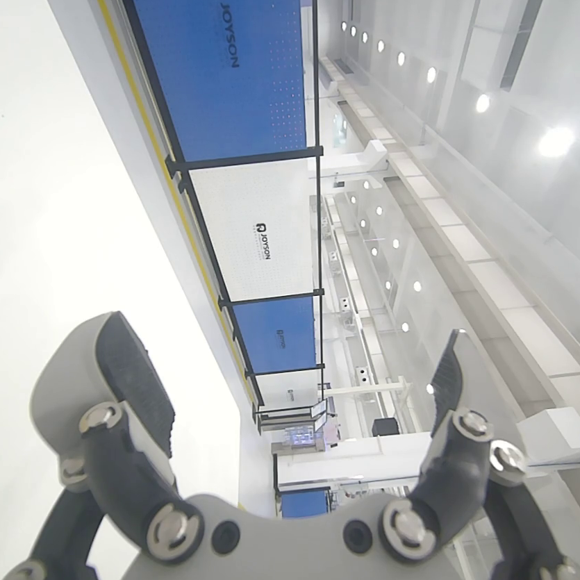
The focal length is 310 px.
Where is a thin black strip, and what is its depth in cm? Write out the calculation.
Position in the image: (308, 152)
Opposite edges: (174, 167), (323, 150)
Span in pixels = sqrt((323 - 174)**2 + (167 - 150)**2) = 150 px
Real span ~ 98.9 cm
Distance = focal length * real span / span in pixels = 310 * 98.9 / 150 = 204.4 cm
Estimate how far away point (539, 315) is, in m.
3.483
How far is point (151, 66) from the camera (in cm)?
178.7
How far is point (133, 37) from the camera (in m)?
1.675
